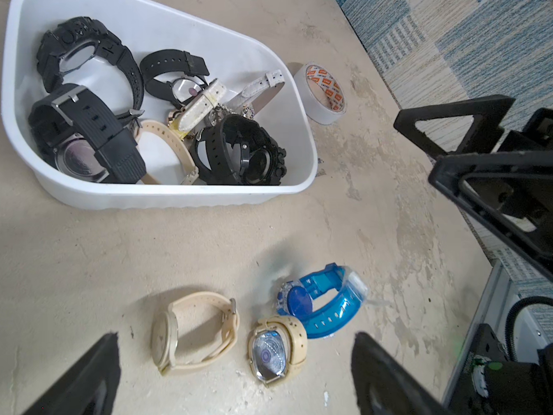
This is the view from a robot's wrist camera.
* **EE-frame delta to the metal buckle at <71, 95>:** 9.5 centimetres left, 6.1 centimetres up, 10.1 centimetres forward
* **left or right the cream watch at <164, 326>:** left
* **depth to the blue watch at <323, 321>:** 20.6 centimetres
